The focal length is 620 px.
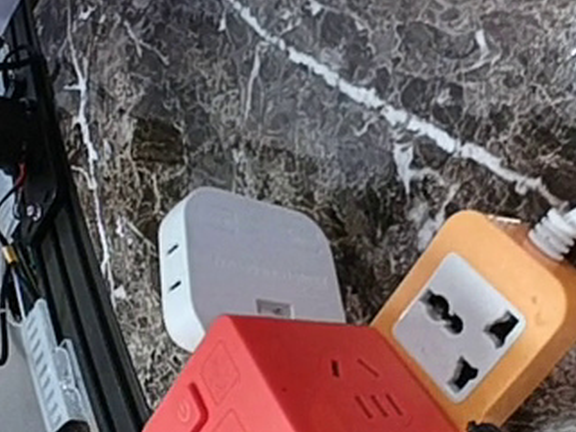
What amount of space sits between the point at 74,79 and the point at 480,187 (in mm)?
364

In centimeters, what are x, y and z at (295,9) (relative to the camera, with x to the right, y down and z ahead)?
(0.4, -10.1, 28.9)

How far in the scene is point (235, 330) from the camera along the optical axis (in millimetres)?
154

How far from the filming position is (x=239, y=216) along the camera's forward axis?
206mm

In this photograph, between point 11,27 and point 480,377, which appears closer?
point 480,377

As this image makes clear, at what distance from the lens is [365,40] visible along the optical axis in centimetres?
25.5

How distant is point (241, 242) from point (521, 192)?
0.095 meters

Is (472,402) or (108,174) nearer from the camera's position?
(472,402)

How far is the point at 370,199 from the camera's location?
24.3 centimetres

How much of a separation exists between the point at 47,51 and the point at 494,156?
0.452m

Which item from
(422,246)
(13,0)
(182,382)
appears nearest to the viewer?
(182,382)

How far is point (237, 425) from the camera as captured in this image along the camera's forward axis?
14.7 centimetres

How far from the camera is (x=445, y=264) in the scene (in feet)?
0.595

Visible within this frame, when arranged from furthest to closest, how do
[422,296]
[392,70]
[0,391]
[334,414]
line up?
[0,391], [392,70], [422,296], [334,414]

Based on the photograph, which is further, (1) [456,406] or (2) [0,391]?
(2) [0,391]

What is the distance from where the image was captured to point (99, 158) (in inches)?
16.18

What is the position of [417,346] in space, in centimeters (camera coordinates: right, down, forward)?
(3.9, 4.1, 18.4)

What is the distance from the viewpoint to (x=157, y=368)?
1.084 ft

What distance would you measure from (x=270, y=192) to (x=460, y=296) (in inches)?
5.04

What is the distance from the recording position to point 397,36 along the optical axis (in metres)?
0.243

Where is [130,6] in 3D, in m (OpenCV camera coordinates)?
(-0.115, -0.151, 0.418)

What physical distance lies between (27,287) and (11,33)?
0.312 meters

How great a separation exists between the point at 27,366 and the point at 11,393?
44 mm
